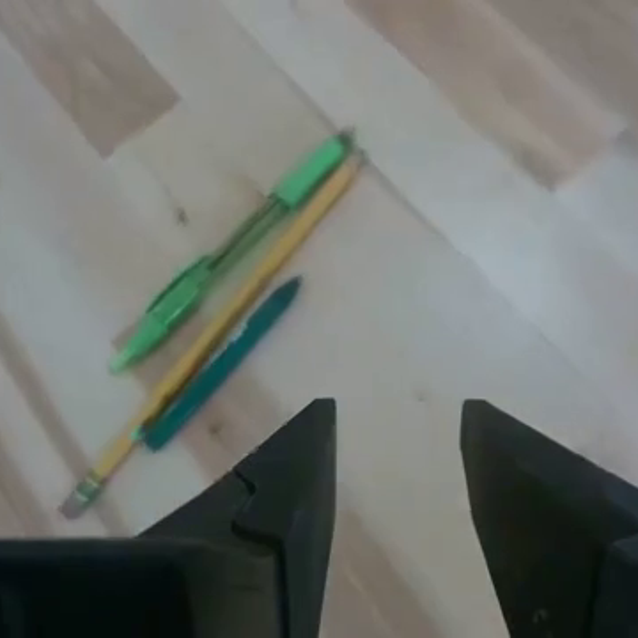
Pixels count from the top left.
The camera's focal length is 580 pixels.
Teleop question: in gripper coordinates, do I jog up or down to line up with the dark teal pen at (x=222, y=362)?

In the gripper's frame, pointing straight at the dark teal pen at (x=222, y=362) requires the gripper to move down.

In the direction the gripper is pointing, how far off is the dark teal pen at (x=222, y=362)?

The gripper's remaining advance to be level with the dark teal pen at (x=222, y=362) is 11.6 cm.

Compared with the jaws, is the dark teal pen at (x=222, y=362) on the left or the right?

The lateral correction needed for the dark teal pen at (x=222, y=362) is to the left.

